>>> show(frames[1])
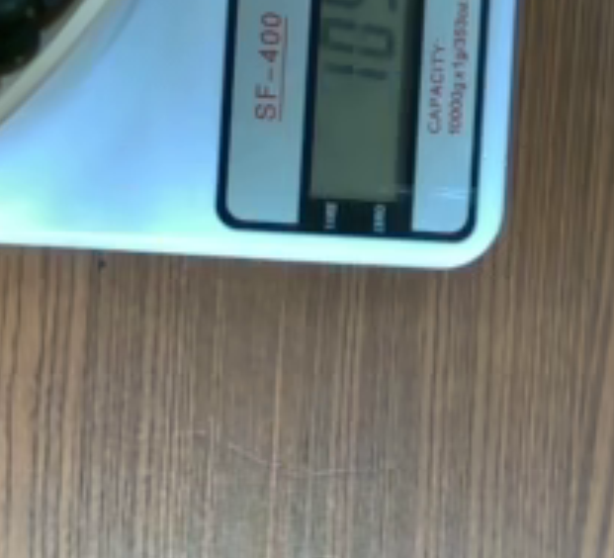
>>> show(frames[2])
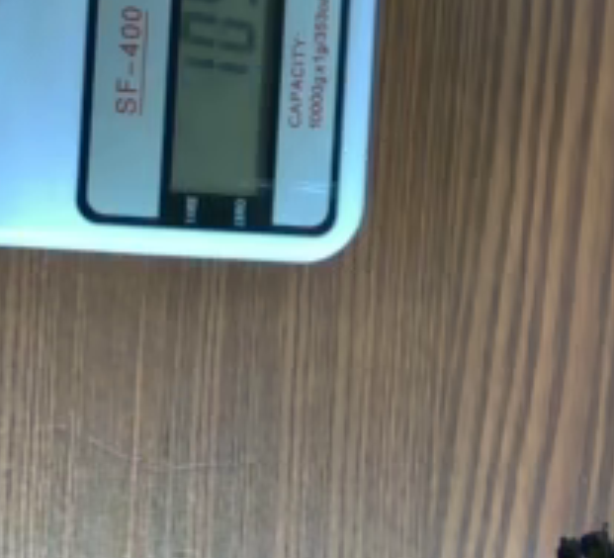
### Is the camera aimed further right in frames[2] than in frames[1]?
Yes

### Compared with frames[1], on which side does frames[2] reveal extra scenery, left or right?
Right

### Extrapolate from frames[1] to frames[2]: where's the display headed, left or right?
Left

